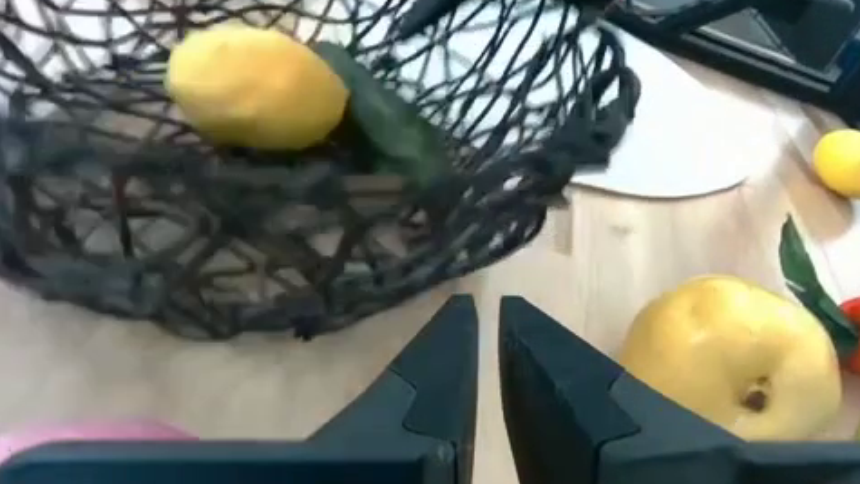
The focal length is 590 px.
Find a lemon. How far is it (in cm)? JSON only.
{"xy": [855, 160], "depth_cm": 45.0}
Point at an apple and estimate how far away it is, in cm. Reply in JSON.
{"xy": [726, 347], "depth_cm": 21.0}
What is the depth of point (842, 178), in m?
0.45
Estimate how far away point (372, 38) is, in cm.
43.6
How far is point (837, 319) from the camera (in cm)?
29.6
